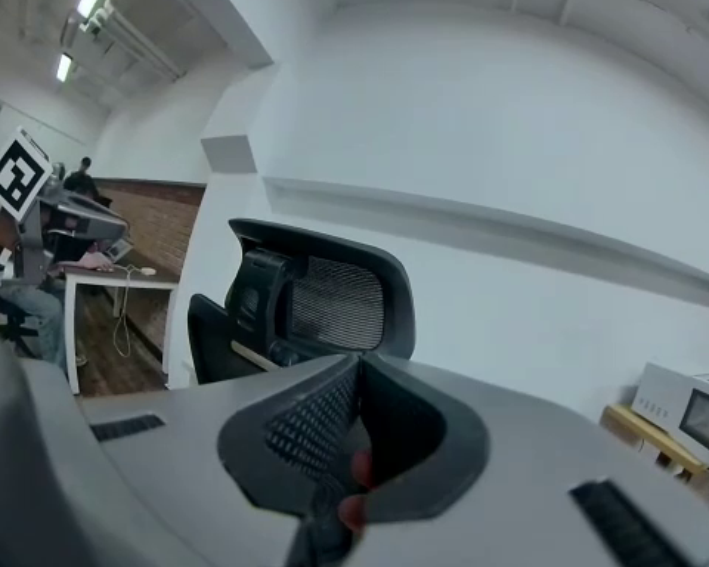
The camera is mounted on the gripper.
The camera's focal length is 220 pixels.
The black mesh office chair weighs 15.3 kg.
What's nearer the camera in this picture, pixel (347, 167) or the headrest at (318, 291)?
The headrest at (318, 291).
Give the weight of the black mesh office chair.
15.3 kg
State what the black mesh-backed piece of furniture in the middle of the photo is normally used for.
It is normally used for sitting on, such as at a desk.
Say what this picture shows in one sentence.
A wide-angle view from a gripper shows a black mesh office chair against a white wall, with a work area and people off to the left.
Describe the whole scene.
A gripper with dark, textured fingers is in the foreground, facing a black mesh office chair in front of a white wall. On the left are a white-legged table, a brick wall and people in the background, along with a black-and-white square marker. A white box sits on a wooden surface at the right.
